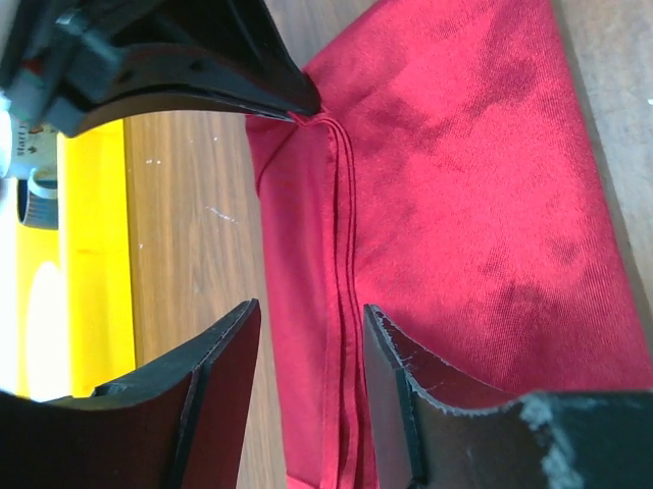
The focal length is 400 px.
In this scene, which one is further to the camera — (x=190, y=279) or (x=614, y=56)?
(x=190, y=279)

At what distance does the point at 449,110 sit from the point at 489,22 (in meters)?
0.034

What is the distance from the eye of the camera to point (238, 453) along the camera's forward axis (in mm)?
113

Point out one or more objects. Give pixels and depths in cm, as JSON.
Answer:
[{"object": "hem", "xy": [342, 255], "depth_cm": 19.8}]

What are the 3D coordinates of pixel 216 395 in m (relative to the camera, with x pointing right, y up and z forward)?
(-0.026, -0.033, 0.089)

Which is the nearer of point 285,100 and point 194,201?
point 285,100

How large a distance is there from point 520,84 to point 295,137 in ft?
0.392

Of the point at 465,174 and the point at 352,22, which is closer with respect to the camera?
the point at 465,174

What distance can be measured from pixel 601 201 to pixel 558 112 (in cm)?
3.4

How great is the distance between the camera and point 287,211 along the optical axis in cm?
22.1

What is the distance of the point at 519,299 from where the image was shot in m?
0.145

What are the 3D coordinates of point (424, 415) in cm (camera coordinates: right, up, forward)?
(1.4, -2.6, 6.1)

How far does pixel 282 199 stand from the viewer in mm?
224

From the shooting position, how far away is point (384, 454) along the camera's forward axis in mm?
95

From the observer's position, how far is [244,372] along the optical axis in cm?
11.7

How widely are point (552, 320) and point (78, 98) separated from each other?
0.181 meters

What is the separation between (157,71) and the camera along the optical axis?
0.459ft

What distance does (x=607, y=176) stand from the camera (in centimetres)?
13.1
